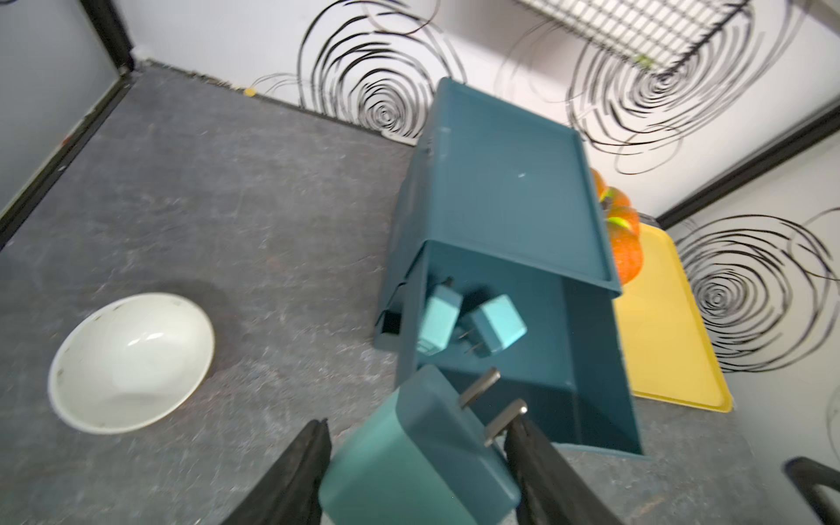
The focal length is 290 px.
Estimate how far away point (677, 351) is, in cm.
55.5
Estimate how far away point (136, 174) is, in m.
0.400
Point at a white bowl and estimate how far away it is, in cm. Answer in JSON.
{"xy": [132, 362], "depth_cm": 29.9}
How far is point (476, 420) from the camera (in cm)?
8.8
